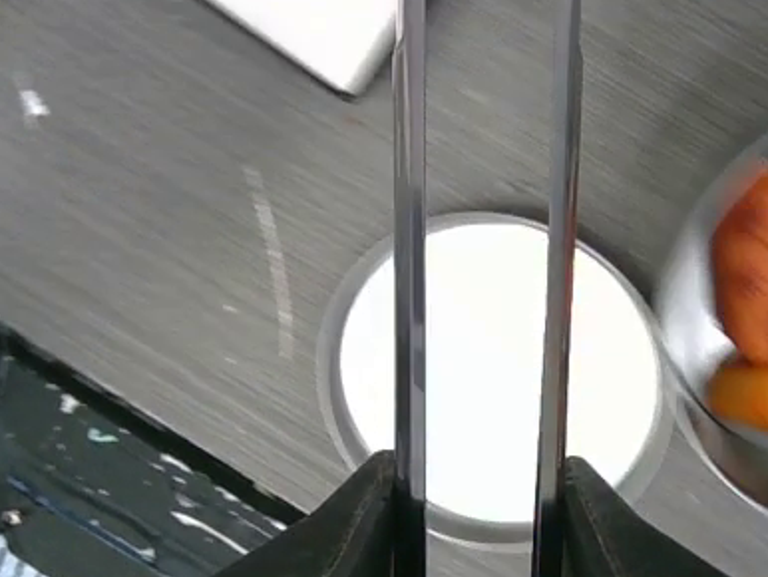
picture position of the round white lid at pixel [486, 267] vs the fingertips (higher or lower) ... higher
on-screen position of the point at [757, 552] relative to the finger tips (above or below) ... below
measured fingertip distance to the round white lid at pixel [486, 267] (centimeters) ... 16.3
